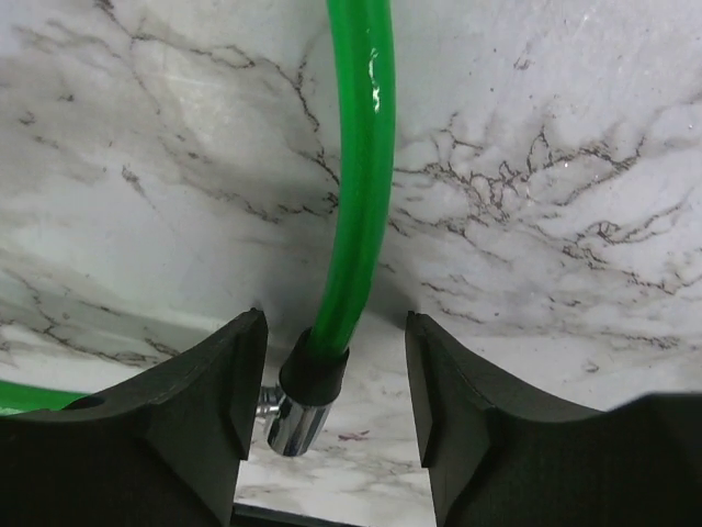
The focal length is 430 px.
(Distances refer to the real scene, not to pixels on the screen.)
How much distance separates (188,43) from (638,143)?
0.122 meters

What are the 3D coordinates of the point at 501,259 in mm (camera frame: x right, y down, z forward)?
(48, -3, 139)

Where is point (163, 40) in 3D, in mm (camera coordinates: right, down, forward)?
(-47, -56, 104)

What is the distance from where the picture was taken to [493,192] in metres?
0.126

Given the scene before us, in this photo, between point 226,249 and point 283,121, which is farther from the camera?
point 226,249

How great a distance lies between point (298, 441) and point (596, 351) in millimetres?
117

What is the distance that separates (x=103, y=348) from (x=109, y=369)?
0.039 ft

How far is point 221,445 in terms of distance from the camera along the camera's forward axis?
10.1 centimetres

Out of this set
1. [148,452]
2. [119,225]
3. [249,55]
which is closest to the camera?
[148,452]

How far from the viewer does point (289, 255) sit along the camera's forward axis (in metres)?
0.139

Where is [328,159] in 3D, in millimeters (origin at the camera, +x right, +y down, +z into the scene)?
(-7, -31, 121)

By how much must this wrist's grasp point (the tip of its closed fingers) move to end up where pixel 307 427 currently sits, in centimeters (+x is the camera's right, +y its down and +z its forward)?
(-1.0, 3.6, 0.1)

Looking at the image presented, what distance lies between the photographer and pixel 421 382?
0.119 meters

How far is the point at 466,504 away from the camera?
0.076 m

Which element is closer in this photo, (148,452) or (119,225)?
(148,452)

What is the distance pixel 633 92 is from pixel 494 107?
3.6 centimetres

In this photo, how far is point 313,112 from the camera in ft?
0.372

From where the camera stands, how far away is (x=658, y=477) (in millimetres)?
32

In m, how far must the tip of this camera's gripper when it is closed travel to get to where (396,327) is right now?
0.023

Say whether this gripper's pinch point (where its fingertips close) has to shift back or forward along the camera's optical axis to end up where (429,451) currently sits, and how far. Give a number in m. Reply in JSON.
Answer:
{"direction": "back", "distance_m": 0.040}

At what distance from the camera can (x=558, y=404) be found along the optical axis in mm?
72

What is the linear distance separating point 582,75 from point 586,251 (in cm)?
5.5

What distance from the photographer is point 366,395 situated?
176 millimetres

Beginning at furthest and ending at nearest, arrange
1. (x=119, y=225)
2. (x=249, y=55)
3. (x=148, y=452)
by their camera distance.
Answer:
1. (x=119, y=225)
2. (x=249, y=55)
3. (x=148, y=452)

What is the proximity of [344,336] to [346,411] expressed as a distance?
0.212ft

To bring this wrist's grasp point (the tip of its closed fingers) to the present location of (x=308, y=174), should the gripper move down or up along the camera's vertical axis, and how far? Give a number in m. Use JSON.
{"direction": "up", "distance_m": 0.046}
